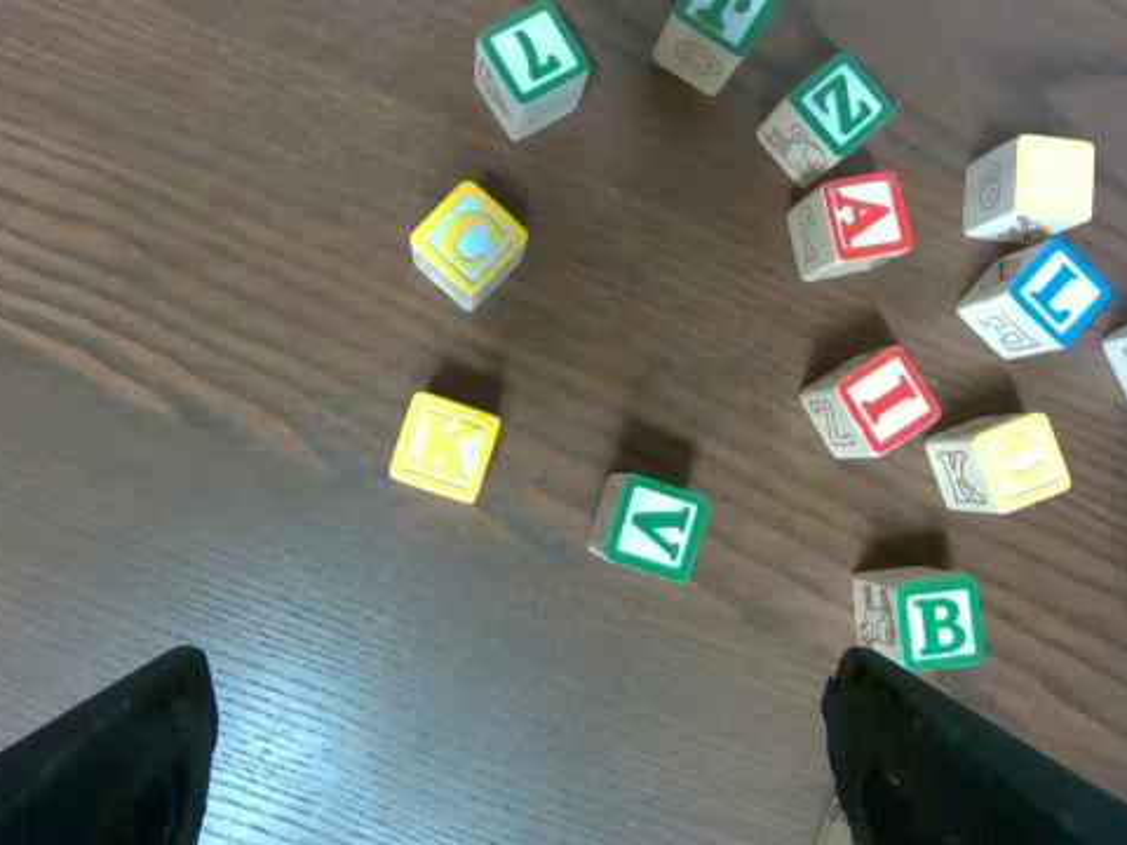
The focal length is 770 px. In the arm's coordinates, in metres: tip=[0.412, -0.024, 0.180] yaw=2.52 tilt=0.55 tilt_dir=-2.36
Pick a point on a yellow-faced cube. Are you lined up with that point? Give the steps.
Yellow-faced cube: pixel (470, 238)
Where the gripper would land: (458, 560)
Offset right in the image ~ 0.001 m
Offset up in the image ~ 0.110 m
Image right, in the arm's axes = (cos(yaw), sin(yaw)) = (cos(2.52), sin(2.52)) = (-0.813, 0.582)
Image up, in the arm's axes = (-sin(yaw), cos(yaw)) = (-0.582, -0.813)
Move = offset right * image right + offset up * image up = 0.001 * (-0.813, 0.582) + 0.110 * (-0.582, -0.813) = (-0.065, -0.089) m
New position = tip + move = (0.412, -0.024) + (-0.065, -0.089) = (0.347, -0.113) m
Distance to move = sqrt((-0.065)**2 + (-0.089)**2) = 0.110 m
Lined up (within 0.02 m)? 0.110 >= 0.02, so no
